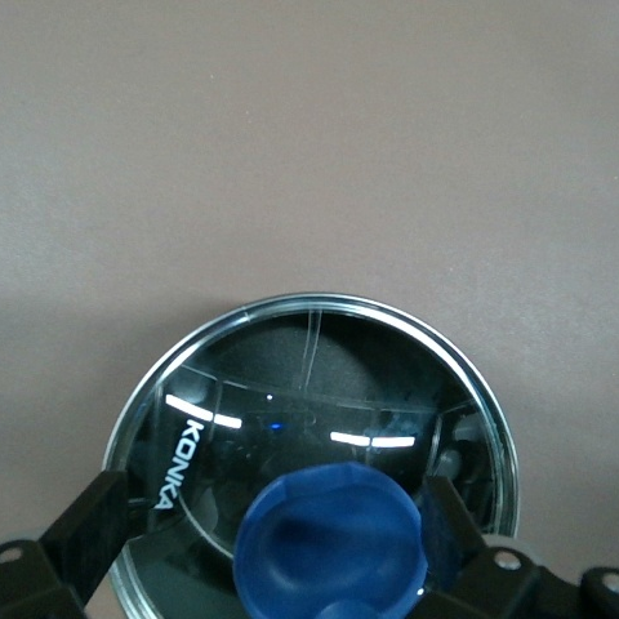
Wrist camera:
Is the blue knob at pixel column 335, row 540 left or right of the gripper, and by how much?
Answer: Right: 1.9 centimetres
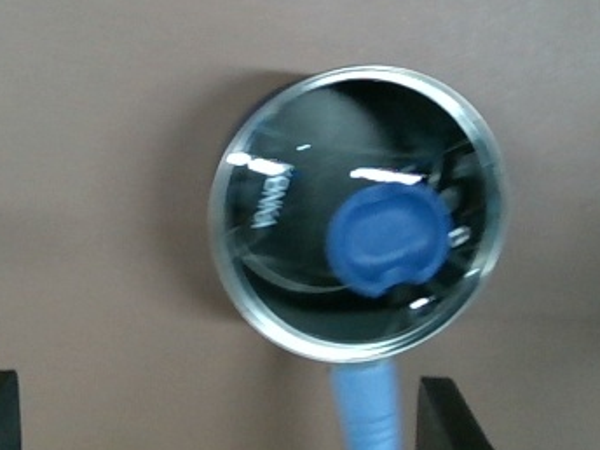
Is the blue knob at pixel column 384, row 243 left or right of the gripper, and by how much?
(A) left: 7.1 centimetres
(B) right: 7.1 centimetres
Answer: B
